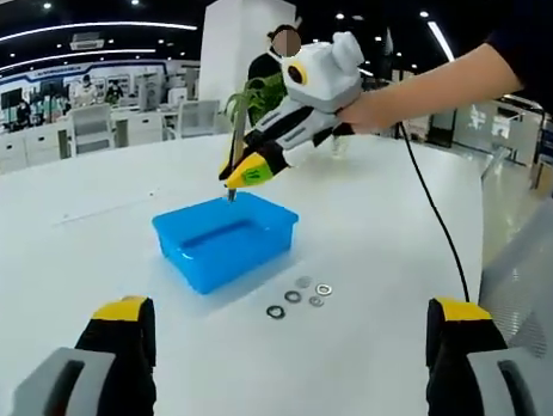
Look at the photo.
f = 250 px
The point at (300, 62) has a depth from the camera of 21.7 cm.
Measured from the camera, the container at pixel (226, 242) is 36.2 cm away.
Of the point at (355, 291) and the point at (231, 72), the one in front from the camera's view is the point at (355, 291).
The depth of the point at (312, 220) is 44.4 cm.
The camera sees the point at (96, 288) at a depth of 23.6 cm.
Given the point at (415, 13) and the point at (425, 128), the farther one from the lens is the point at (425, 128).
